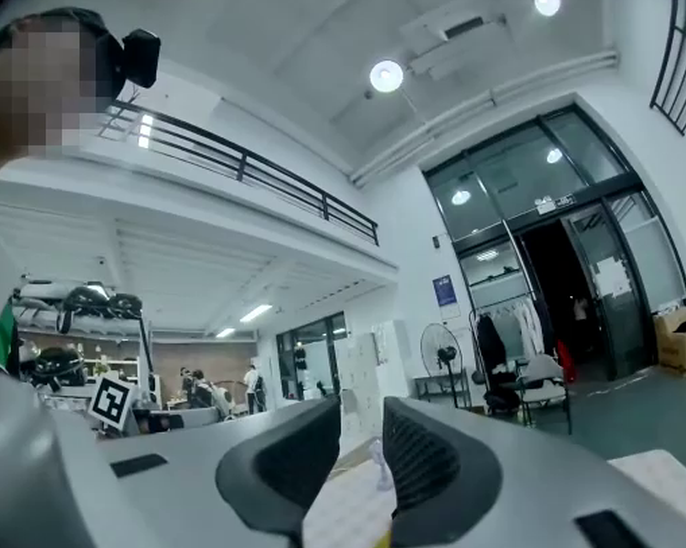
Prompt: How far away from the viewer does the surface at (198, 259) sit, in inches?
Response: 96.0

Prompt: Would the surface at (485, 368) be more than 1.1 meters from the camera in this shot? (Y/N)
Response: Y.

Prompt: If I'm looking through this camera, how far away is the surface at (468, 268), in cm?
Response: 319.8

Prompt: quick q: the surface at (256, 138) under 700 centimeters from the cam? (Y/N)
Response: Y.

